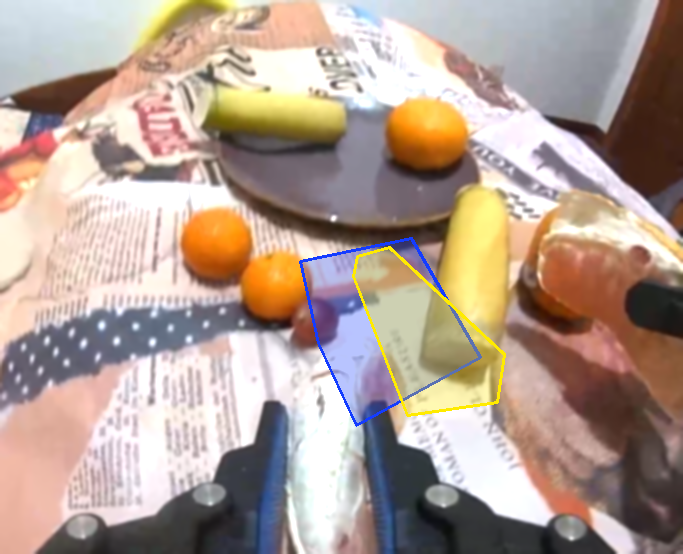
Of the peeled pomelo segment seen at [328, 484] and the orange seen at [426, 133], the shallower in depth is the peeled pomelo segment.
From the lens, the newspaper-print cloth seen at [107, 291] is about 0.185 m away.
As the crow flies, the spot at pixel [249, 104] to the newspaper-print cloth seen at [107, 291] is 0.171 m.
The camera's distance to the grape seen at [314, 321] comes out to 0.181 m.
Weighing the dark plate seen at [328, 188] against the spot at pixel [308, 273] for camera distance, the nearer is the spot at pixel [308, 273].
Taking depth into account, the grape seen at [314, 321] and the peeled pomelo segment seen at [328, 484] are 0.094 m apart.
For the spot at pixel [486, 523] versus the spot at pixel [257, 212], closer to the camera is the spot at pixel [486, 523].
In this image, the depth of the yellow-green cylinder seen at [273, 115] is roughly 0.293 m.
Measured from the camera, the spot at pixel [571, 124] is 2.021 m away.
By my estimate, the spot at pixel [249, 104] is 0.284 m from the camera.
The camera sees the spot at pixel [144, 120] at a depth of 0.312 m.
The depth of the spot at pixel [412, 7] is 1.389 m.
